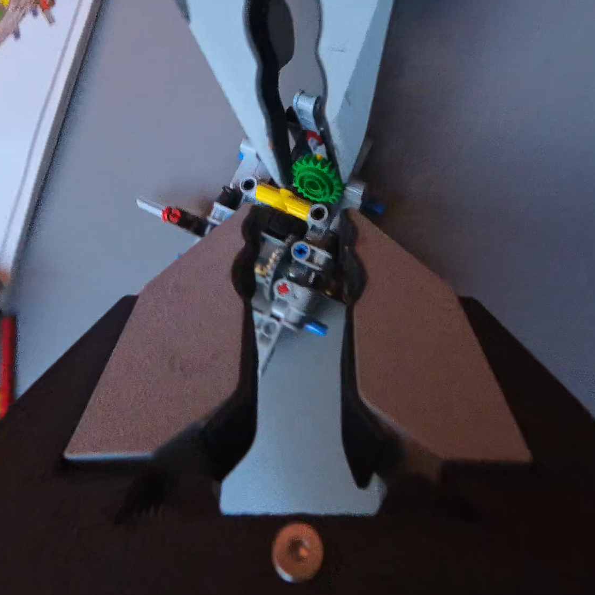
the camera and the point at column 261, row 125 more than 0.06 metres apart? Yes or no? yes
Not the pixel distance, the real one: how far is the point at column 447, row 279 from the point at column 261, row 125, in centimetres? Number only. 10.0
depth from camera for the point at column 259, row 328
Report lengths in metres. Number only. 0.174
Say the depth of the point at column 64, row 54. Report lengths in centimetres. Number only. 21.9
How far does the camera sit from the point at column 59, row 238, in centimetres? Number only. 21.4
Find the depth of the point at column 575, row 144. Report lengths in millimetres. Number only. 179
